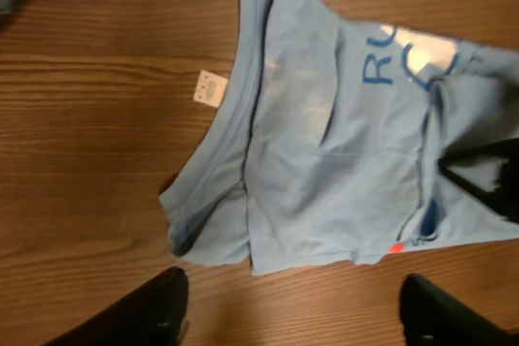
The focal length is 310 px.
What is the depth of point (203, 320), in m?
0.339
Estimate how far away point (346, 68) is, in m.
0.265
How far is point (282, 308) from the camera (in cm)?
35.4
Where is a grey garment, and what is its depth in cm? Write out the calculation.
Location: (308, 186)
Edges: (342, 259), (399, 27)
Apparent size = √((399 - 342)² + (259 - 27)²) = 239 px
Real size ≈ 23.2 cm
Depth = focal length × real size / apparent size = 310 × 23.2 / 239 = 30.1 cm
